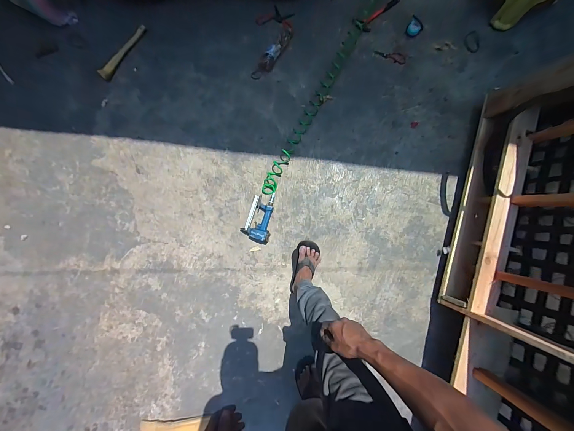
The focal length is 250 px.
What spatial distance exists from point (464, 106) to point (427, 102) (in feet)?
0.532

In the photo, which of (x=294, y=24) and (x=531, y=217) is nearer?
(x=531, y=217)

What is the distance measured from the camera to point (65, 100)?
1.280 m

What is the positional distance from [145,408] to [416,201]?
1.559 metres

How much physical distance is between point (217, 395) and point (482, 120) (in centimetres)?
170.6

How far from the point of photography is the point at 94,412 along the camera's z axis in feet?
3.597

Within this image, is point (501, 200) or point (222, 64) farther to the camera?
point (222, 64)

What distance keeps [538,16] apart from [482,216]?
3.294 ft

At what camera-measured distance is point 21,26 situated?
1.208 m

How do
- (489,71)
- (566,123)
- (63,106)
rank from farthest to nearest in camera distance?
1. (63,106)
2. (489,71)
3. (566,123)

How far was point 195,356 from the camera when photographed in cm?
111.4

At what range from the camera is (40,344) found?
1119mm

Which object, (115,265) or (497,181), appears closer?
(497,181)

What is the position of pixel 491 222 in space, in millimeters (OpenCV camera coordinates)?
(803, 26, 967)

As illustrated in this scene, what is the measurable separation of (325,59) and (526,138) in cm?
91.5

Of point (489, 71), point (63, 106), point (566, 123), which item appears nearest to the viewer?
point (566, 123)

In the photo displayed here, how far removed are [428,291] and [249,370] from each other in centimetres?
89.6

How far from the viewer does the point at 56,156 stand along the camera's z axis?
1240 mm

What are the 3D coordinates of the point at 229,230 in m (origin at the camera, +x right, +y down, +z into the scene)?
(-0.277, 0.070, 1.181)

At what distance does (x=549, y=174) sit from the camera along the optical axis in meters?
1.015

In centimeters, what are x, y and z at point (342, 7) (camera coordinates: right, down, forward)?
(27.0, -100.8, 119.1)

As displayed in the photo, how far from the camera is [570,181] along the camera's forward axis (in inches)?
36.87

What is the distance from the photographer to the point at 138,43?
4.182ft
